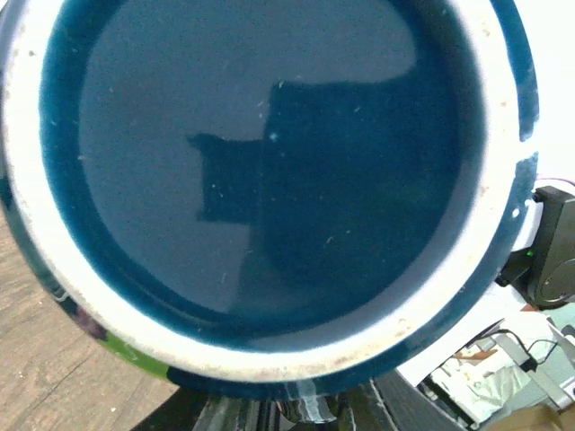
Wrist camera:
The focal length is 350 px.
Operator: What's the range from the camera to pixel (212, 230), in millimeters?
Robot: 65
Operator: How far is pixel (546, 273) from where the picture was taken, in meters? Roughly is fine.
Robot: 0.32
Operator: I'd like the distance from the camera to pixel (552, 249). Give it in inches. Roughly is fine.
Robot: 12
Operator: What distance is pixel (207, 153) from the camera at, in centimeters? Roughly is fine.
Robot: 6
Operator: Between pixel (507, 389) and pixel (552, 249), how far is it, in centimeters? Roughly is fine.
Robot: 144
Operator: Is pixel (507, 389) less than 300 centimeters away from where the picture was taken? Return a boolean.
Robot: True
